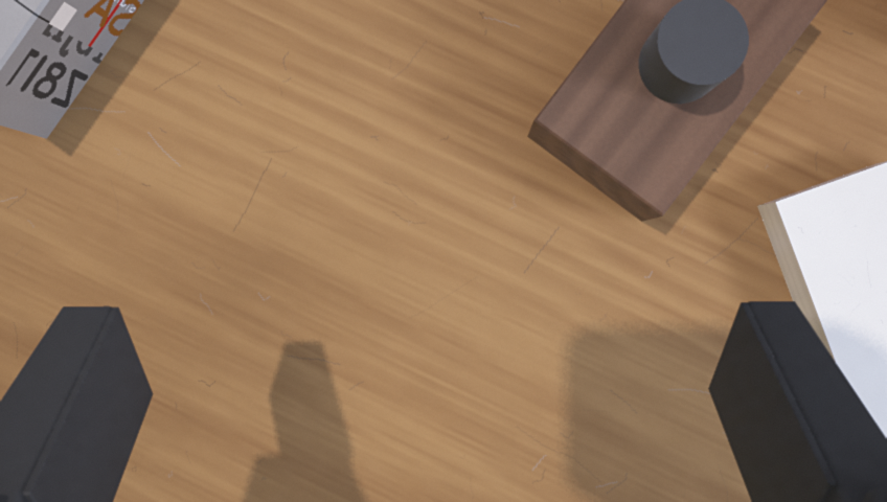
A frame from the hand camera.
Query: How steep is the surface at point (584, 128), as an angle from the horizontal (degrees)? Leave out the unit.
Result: 0
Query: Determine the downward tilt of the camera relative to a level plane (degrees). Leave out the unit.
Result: 87
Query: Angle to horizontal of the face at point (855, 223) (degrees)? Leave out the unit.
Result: 0
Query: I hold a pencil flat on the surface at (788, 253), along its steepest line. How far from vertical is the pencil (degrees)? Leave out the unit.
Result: 0
